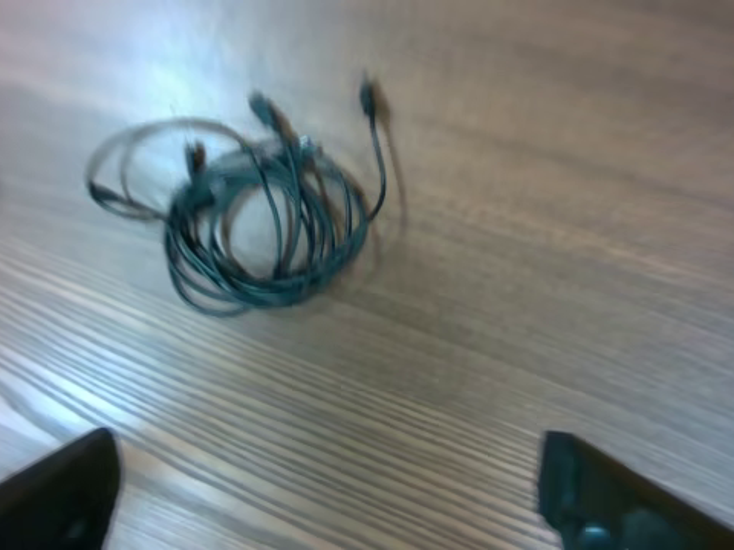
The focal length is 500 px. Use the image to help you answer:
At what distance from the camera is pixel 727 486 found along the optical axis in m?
0.313

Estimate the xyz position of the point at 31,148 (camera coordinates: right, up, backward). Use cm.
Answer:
(-27.1, 10.2, -38.0)

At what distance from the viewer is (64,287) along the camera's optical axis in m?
0.378

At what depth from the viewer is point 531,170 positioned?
1.071 ft

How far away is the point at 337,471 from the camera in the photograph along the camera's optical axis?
0.349 meters

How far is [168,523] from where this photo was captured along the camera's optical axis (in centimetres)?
36.8

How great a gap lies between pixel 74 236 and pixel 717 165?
449 millimetres

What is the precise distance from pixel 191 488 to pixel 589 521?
351mm

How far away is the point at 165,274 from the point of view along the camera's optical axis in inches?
14.35

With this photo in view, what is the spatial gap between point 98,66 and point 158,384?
251 mm

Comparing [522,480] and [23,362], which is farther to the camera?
[23,362]

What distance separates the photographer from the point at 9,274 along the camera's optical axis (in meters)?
0.385

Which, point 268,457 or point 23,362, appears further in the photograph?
point 23,362

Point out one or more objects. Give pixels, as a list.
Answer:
- cables (260, 229)

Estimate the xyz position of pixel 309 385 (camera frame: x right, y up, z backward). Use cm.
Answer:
(-4.1, -7.9, -35.0)

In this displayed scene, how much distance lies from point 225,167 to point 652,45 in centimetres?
29.0

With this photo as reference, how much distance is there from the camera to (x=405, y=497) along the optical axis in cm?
34.2

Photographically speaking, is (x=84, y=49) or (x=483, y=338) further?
(x=84, y=49)
